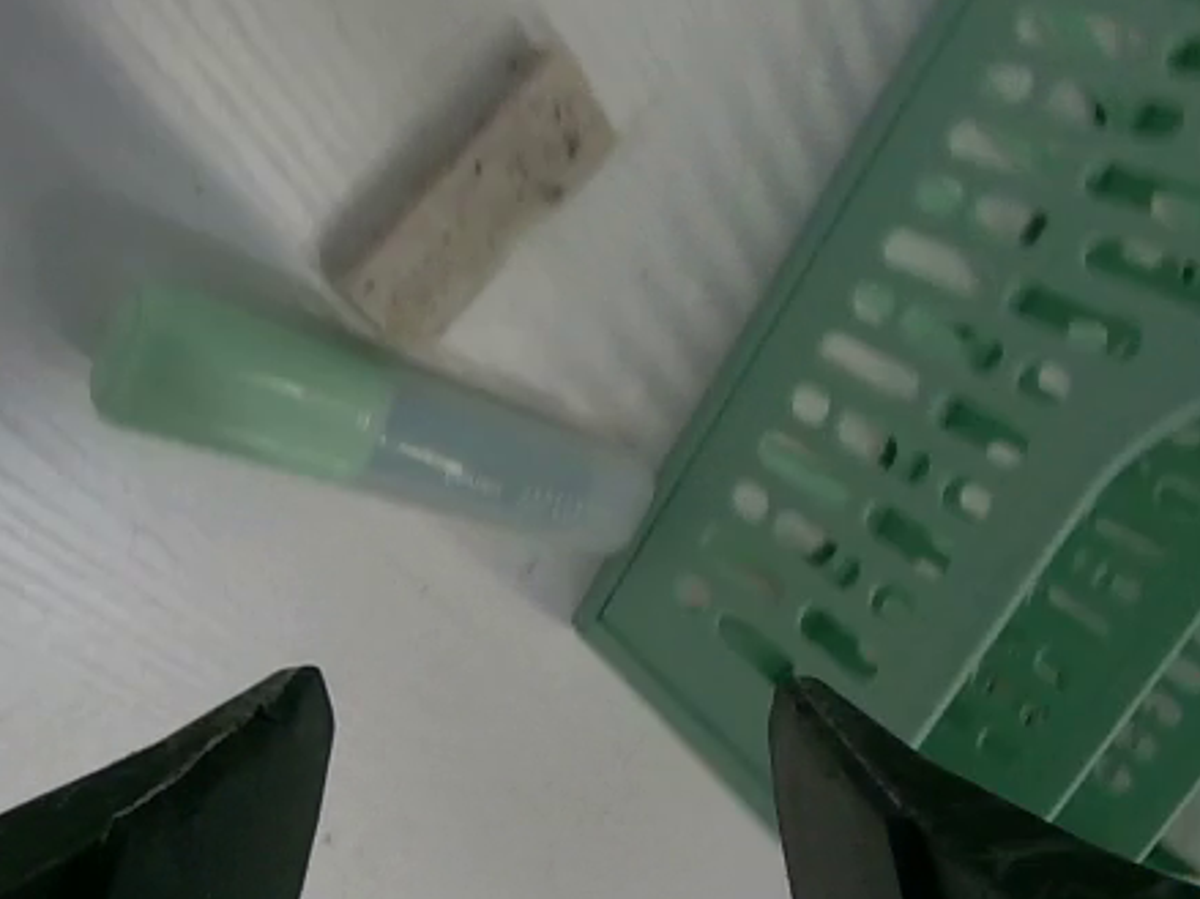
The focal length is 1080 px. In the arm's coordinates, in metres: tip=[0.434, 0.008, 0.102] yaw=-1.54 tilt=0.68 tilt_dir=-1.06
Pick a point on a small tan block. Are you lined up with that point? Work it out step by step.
Small tan block: pixel (471, 192)
Spot straight below the gripper: (342, 497)
Gap right in the picture ≈ 0.029 m
Gap up in the picture ≈ 0.050 m
Picture right, in the arm's axes = (cos(yaw), sin(yaw)) = (cos(-1.54), sin(-1.54)) = (0.031, -1.000)
Picture up, in the arm's axes = (-sin(yaw), cos(yaw)) = (1.000, 0.031)
Move = gap right * picture right + gap up * picture up = 0.029 * (0.031, -1.000) + 0.050 * (1.000, 0.031) = (0.051, -0.027) m
New position = tip + move = (0.434, 0.008) + (0.051, -0.027) = (0.485, -0.019) m
Length of the move = sqrt(0.051^2 + (-0.027)^2) = 0.058 m
Lined up (within 0.02 m)? 0.058 >= 0.02, so no
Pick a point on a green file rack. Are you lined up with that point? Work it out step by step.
Green file rack: pixel (1094, 372)
Spot straight below the gripper: (342, 497)
Gap right in the picture ≈ 0.111 m
Gap up in the picture ≈ 0.022 m
Picture right, in the arm's axes = (cos(yaw), sin(yaw)) = (cos(-1.54), sin(-1.54)) = (0.031, -1.000)
Picture up, in the arm's axes = (-sin(yaw), cos(yaw)) = (1.000, 0.031)
Move = gap right * picture right + gap up * picture up = 0.111 * (0.031, -1.000) + 0.022 * (1.000, 0.031) = (0.025, -0.110) m
New position = tip + move = (0.434, 0.008) + (0.025, -0.110) = (0.459, -0.102) m
Length of the move = sqrt(0.025^2 + (-0.110)^2) = 0.113 m
Lined up (within 0.02 m)? 0.113 >= 0.02, so no
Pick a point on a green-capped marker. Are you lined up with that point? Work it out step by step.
Green-capped marker: pixel (359, 419)
Spot straight below the gripper: (342, 497)
Gap right in the picture ≈ 0.003 m
Gap up in the picture ≈ 0.017 m
Picture right, in the arm's axes = (cos(yaw), sin(yaw)) = (cos(-1.54), sin(-1.54)) = (0.031, -1.000)
Picture up, in the arm's axes = (-sin(yaw), cos(yaw)) = (1.000, 0.031)
Move = gap right * picture right + gap up * picture up = 0.003 * (0.031, -1.000) + 0.017 * (1.000, 0.031) = (0.017, -0.002) m
New position = tip + move = (0.434, 0.008) + (0.017, -0.002) = (0.451, 0.006) m
Length of the move = sqrt(0.017^2 + (-0.002)^2) = 0.017 m
Lined up (within 0.02 m)? 0.017 < 0.02, so yes
